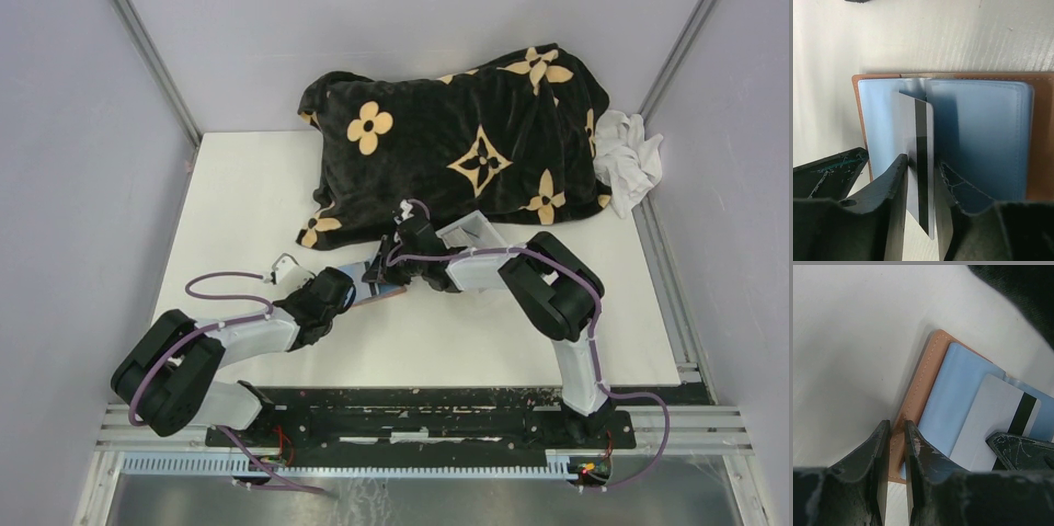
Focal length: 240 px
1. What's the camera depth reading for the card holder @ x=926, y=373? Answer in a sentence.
The camera sees the card holder @ x=926, y=373 at a depth of 6.1 inches.
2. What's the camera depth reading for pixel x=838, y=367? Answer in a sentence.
The camera sees pixel x=838, y=367 at a depth of 5.1 inches.
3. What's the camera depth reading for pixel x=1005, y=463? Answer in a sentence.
The camera sees pixel x=1005, y=463 at a depth of 6.7 inches.
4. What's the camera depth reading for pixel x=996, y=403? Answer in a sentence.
The camera sees pixel x=996, y=403 at a depth of 7.0 inches.
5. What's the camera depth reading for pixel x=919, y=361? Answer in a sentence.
The camera sees pixel x=919, y=361 at a depth of 6.2 inches.
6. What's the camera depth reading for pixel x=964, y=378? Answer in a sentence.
The camera sees pixel x=964, y=378 at a depth of 6.5 inches.
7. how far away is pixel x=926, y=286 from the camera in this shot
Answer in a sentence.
From the lens, pixel x=926, y=286 is about 6.0 inches away.
